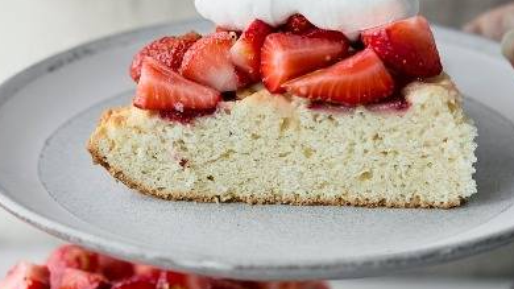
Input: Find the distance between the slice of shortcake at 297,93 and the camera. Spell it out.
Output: six hundred eighty-one millimetres
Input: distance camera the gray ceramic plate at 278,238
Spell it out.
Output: six hundred fifty-seven millimetres
